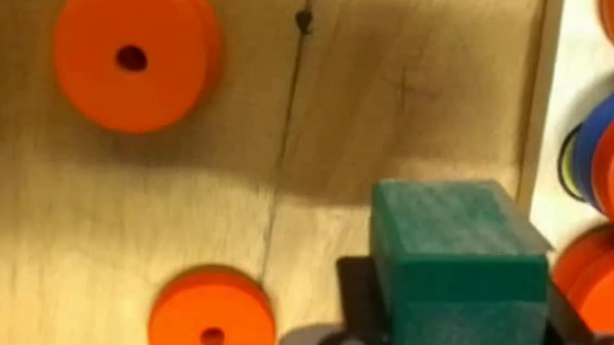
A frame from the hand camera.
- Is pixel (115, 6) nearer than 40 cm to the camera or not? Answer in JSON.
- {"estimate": true}
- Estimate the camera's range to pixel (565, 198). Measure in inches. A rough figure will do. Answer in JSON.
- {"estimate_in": 9}
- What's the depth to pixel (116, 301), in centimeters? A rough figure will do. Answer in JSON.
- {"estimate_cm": 23}
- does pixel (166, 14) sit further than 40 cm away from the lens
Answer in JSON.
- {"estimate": false}
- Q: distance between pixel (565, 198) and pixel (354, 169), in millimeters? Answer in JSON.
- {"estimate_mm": 59}
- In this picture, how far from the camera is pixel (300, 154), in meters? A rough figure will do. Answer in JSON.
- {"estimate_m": 0.22}
